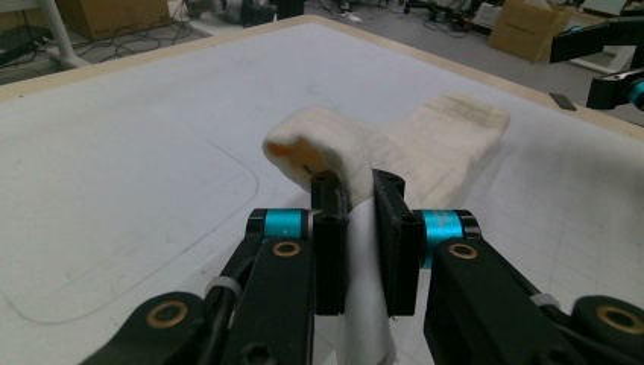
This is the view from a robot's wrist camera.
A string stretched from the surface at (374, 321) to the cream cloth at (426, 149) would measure 7.8 in.
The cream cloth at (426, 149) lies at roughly 9.9 in from the camera.
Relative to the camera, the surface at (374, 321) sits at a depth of 3.0 in.
